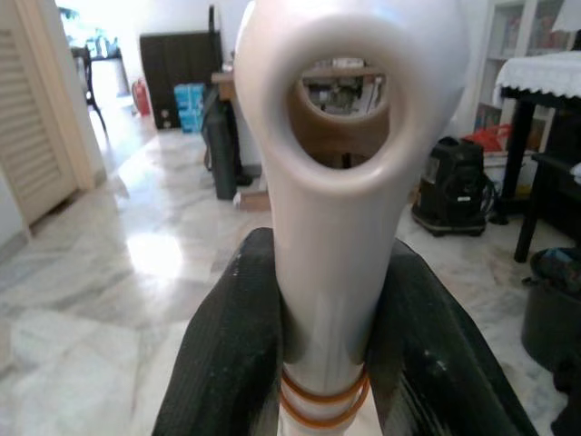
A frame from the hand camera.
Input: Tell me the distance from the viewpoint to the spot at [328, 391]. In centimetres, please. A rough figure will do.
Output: I'd estimate 8 cm.
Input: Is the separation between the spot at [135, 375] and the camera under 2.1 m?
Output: Yes.
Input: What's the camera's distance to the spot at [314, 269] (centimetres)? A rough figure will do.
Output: The spot at [314, 269] sits about 6 cm away.
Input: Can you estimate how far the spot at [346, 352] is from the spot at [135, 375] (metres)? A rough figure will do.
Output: Just about 1.11 m.
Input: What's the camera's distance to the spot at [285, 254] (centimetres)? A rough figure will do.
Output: 6 cm or so.
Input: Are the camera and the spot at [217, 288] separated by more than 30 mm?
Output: Yes.
